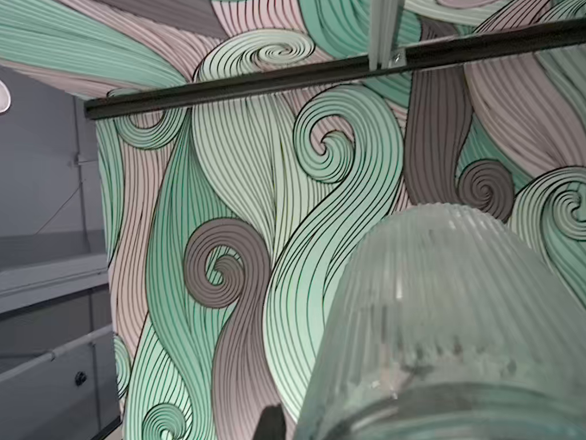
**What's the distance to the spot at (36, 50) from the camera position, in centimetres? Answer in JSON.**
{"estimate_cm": 55.6}

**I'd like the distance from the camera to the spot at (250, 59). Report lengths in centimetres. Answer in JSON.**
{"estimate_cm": 64.1}

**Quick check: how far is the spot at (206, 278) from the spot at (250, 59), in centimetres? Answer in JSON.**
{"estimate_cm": 39.2}

